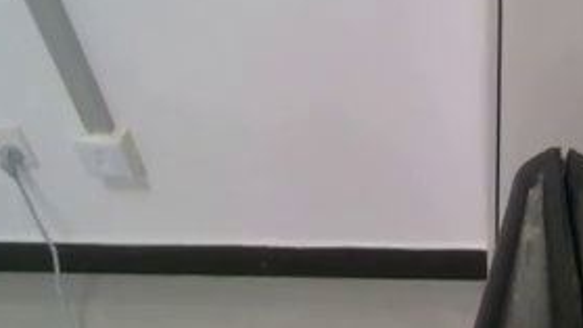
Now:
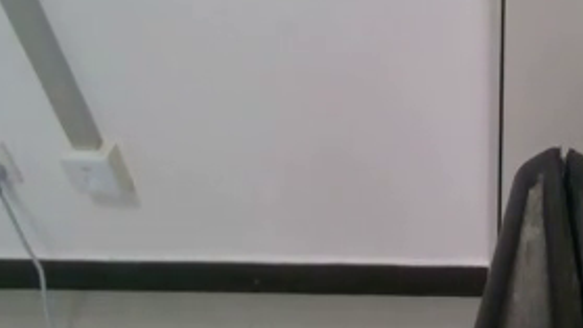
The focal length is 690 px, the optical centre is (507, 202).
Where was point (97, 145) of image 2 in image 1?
[110, 130]
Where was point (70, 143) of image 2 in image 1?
[84, 128]
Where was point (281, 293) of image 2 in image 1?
[286, 277]
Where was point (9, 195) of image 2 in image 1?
[25, 179]
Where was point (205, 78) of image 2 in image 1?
[215, 64]
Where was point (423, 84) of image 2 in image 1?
[424, 70]
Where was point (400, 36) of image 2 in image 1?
[402, 23]
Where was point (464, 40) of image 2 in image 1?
[464, 28]
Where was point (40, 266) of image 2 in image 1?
[55, 249]
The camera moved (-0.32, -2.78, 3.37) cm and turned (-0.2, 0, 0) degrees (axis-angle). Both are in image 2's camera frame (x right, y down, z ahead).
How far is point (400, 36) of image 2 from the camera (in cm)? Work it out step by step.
Same point in image 1: (402, 23)
Lens distortion: small
With the camera's turn undone = (402, 23) rotated by (0.2, 0, 0) degrees = (402, 20)
Shift in y = 20 − 36 = -16 px
Pixels from centre = 20 − 202 = -182 px
Depth = (focal length × move down − pixels from centre × move ahead) ÷ shift = (690 × (-2.78) − (-182) × 3.37) ÷ (-16) = (-1918.2 − (-613.34)) ÷ (-16) = -1304.86 ÷ (-16) = 81.6 cm
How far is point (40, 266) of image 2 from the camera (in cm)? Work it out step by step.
Same point in image 1: (55, 249)
Lens distortion: small
With the camera's turn undone = (55, 249) rotated by (0.2, 0, 0) degrees = (55, 247)
Shift in y = 247 − 266 = -19 px
Pixels from centre = 247 − 202 = 45 px
Depth = (focal length × move down − pixels from centre × move ahead) ÷ shift = (690 × (-2.78) − 45 × 3.37) ÷ (-19) = (-1918.2 − 151.65) ÷ (-19) = -2069.85 ÷ (-19) = 108.9 cm
